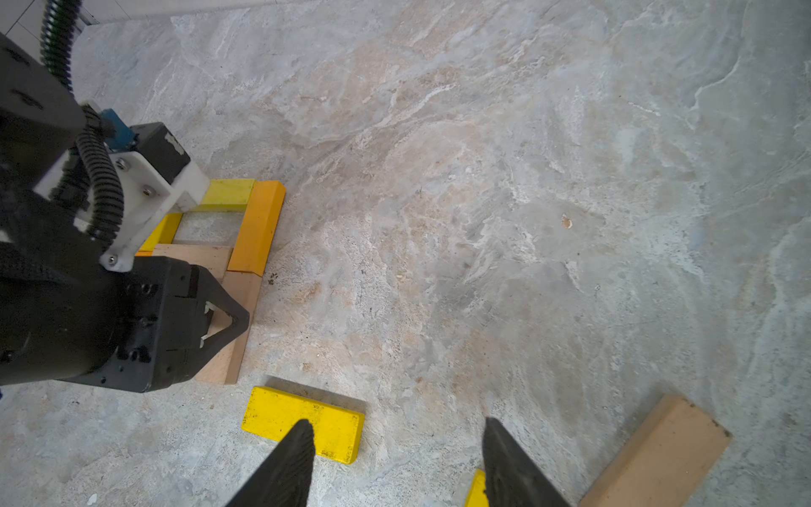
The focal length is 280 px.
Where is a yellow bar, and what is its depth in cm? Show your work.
Position in the image: (227, 193)
Edge pixels: (224, 179), (224, 211)
Span in pixels = 211 − 179 = 32 px
Real span ≈ 3.3 cm
Depth = focal length × real span / span in pixels = 280 × 3.3 / 32 = 28.9 cm
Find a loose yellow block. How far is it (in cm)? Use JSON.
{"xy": [283, 411], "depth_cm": 21.7}
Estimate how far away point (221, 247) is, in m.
0.278
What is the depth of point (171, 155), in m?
0.186
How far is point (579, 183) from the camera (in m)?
0.244
